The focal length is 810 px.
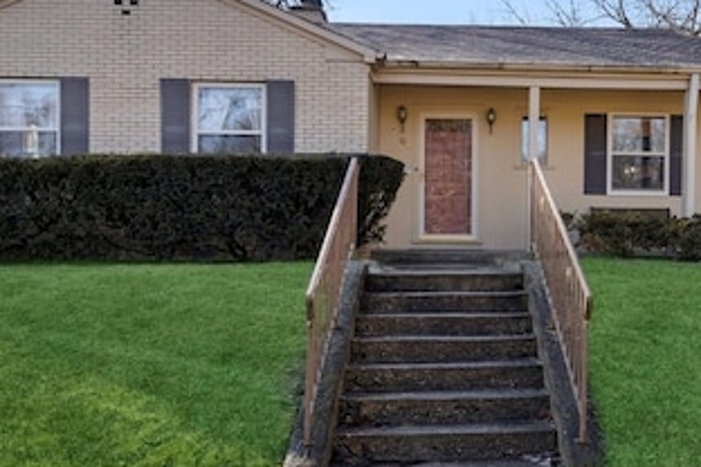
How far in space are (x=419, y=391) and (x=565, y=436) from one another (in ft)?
4.05

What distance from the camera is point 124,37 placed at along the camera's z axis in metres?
11.8

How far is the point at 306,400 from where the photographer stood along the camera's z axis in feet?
16.5

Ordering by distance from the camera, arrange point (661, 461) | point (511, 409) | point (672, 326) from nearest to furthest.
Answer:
point (661, 461) < point (511, 409) < point (672, 326)

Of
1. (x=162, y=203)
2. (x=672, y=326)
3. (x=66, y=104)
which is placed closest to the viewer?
(x=672, y=326)

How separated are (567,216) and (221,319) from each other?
6.66 m

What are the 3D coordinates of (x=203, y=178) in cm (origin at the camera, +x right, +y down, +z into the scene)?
(-169, -64, 994)

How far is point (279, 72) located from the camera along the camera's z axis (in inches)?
454

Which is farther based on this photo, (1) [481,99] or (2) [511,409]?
(1) [481,99]

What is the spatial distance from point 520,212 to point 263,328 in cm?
684

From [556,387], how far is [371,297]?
6.83 ft

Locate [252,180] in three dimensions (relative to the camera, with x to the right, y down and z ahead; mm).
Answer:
(-1122, -619, 9916)

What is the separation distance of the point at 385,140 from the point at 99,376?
25.2 ft

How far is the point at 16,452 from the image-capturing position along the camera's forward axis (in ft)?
15.9

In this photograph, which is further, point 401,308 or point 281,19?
point 281,19

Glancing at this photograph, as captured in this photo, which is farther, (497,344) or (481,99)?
(481,99)

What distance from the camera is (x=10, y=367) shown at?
5.97 m

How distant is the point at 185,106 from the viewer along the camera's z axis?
38.3 ft

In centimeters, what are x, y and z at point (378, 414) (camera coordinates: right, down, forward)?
(20, 124, 556)

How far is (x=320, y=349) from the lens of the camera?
558 cm

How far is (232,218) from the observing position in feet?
32.5

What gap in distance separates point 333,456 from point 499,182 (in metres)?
8.07

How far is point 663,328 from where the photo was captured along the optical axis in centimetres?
649
